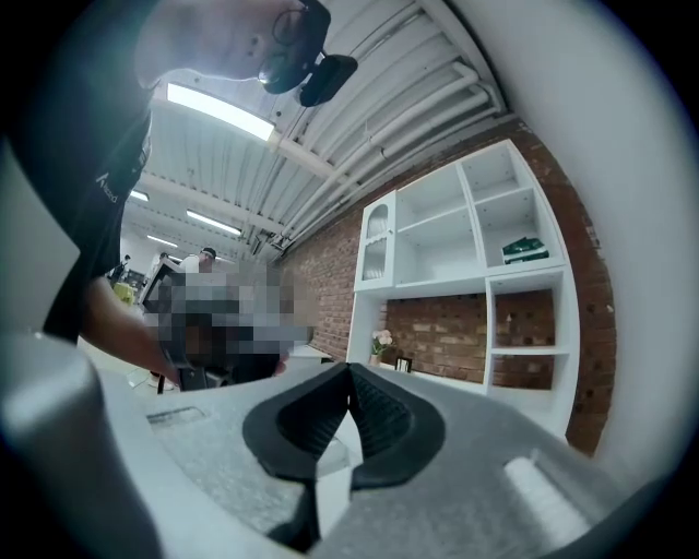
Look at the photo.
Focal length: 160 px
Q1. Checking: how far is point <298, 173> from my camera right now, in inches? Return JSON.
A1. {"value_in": 81.0}

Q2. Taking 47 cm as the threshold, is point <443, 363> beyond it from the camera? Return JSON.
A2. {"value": true}

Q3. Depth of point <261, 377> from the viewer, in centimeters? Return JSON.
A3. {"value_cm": 16.8}

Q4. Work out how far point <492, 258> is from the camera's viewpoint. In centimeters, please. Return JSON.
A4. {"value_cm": 66.6}

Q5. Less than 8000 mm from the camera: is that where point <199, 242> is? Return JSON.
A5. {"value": true}

